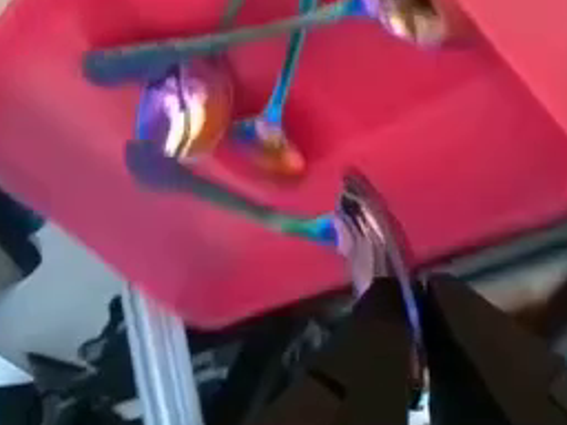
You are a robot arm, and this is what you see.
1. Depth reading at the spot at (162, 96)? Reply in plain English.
The depth at the spot at (162, 96) is 266 mm.
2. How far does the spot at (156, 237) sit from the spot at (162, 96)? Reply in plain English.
In the real scene, the spot at (162, 96) and the spot at (156, 237) are separated by 56 mm, point to point.
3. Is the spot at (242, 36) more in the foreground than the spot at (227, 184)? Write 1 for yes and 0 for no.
1
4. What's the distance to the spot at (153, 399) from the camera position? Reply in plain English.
Seen from the camera, the spot at (153, 399) lies at a depth of 338 mm.
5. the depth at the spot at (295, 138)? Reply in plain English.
Looking through the camera, the spot at (295, 138) is about 293 mm away.
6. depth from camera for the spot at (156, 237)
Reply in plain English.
Seen from the camera, the spot at (156, 237) lies at a depth of 285 mm.
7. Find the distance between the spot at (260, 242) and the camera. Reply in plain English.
From the viewpoint of this photo, the spot at (260, 242) is 283 mm away.
